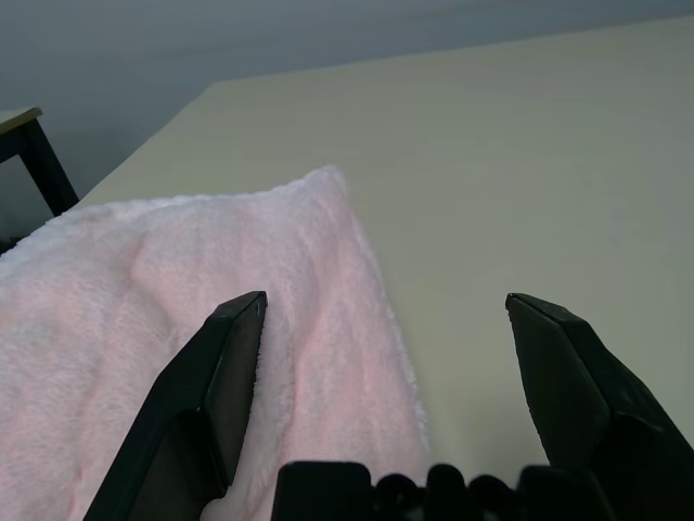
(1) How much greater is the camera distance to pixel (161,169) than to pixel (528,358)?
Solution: 38 cm
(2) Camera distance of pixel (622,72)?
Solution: 58 cm
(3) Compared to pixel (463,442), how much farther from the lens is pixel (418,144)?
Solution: 28 cm
